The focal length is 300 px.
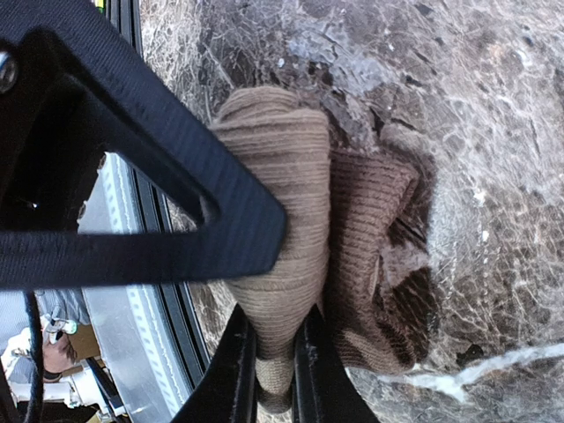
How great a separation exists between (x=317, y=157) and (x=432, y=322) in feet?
0.176

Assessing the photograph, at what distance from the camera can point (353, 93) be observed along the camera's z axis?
7.8 centimetres

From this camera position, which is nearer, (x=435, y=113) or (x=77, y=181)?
(x=435, y=113)

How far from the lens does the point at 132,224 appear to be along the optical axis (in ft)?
0.691

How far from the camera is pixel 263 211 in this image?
6.2 cm

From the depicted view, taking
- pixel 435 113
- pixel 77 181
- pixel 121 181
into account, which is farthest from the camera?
pixel 121 181

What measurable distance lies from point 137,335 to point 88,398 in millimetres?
732

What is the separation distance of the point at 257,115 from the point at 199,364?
170 millimetres

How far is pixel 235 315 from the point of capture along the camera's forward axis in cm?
7.1

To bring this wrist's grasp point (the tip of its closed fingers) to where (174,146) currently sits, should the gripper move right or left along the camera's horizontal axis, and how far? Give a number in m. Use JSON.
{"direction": "left", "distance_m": 0.019}

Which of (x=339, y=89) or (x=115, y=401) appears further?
(x=115, y=401)

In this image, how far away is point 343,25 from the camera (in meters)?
0.076

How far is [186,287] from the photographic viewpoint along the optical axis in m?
0.167

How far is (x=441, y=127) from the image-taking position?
0.206 ft

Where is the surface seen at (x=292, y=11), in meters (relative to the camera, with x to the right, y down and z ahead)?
(0.006, -0.068, 0.087)

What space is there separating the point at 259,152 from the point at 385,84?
0.040 m

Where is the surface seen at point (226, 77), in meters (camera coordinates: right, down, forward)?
(-0.020, -0.056, 0.115)

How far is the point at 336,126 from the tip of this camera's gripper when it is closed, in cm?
5.7

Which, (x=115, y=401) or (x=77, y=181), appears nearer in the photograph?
(x=77, y=181)

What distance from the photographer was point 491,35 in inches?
1.92

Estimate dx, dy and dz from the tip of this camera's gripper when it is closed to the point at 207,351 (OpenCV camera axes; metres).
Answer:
(-0.040, 0.052, 0.082)

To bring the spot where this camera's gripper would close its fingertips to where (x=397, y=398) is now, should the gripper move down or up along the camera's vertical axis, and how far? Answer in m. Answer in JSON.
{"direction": "down", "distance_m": 0.030}

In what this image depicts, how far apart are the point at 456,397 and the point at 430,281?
3.8cm

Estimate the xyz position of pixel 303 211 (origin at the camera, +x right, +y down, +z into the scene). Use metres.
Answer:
(0.006, 0.000, 0.064)

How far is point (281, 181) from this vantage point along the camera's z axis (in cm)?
6.3

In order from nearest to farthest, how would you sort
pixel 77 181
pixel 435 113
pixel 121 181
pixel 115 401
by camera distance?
pixel 435 113 → pixel 77 181 → pixel 121 181 → pixel 115 401

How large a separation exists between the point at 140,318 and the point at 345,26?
0.257 metres
